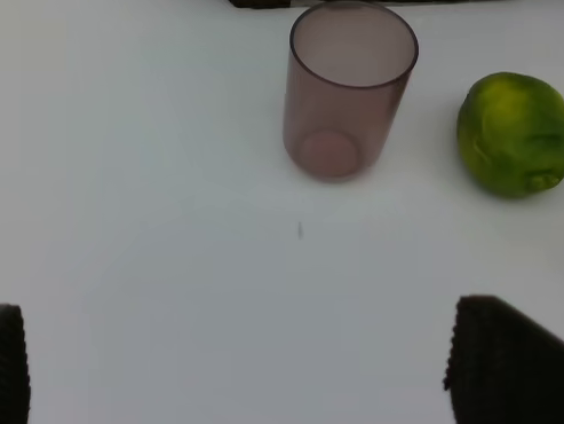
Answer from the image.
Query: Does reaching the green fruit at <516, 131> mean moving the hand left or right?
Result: right
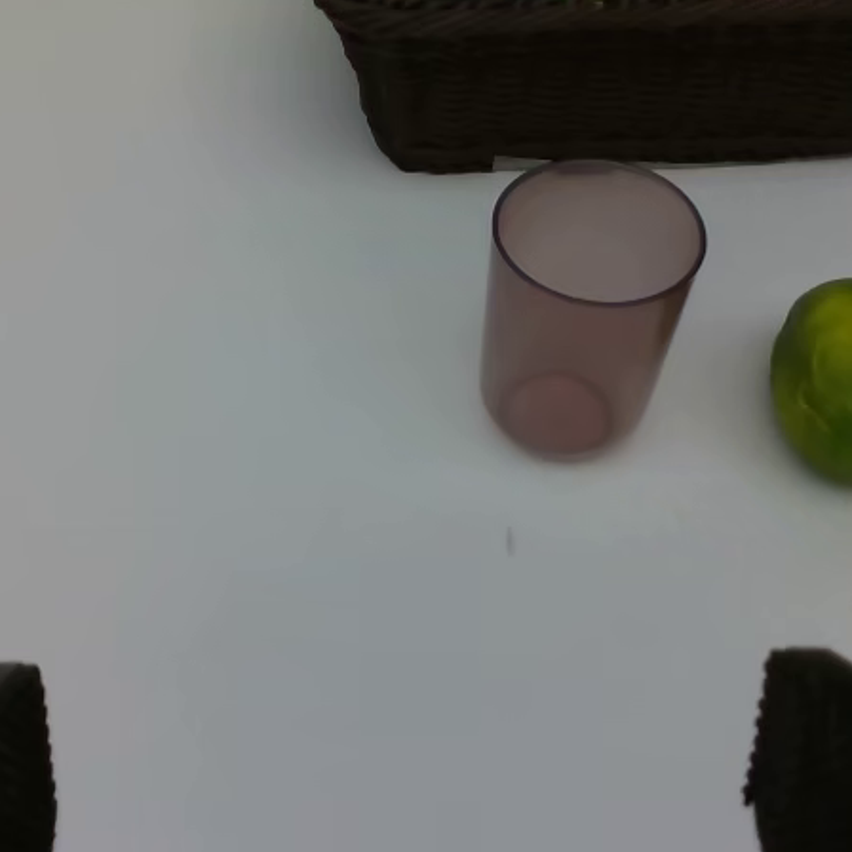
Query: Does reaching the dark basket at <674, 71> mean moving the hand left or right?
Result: right
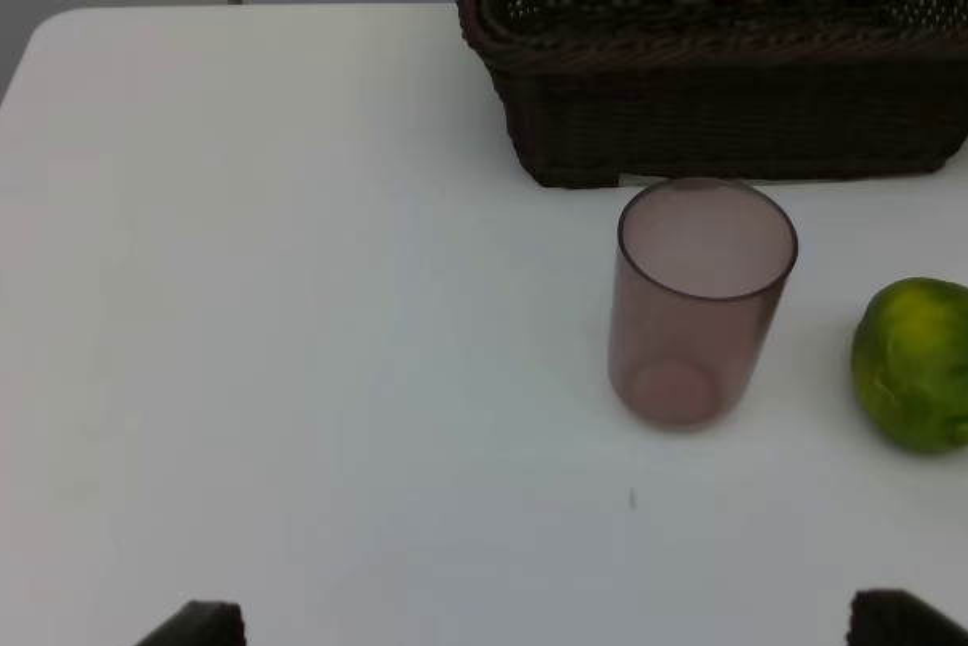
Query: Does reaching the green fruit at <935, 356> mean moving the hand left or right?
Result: right
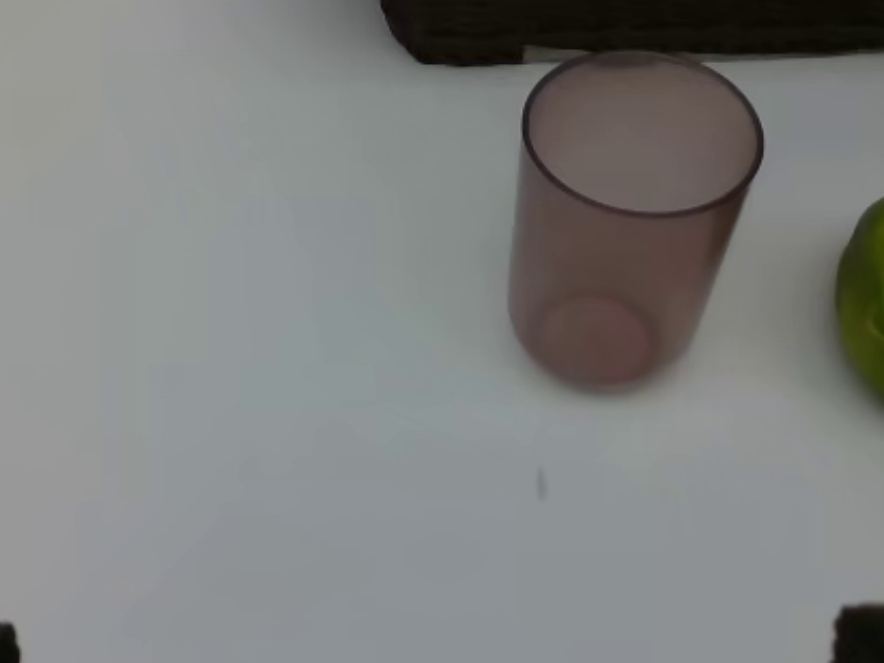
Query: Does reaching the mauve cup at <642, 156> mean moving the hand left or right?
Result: right
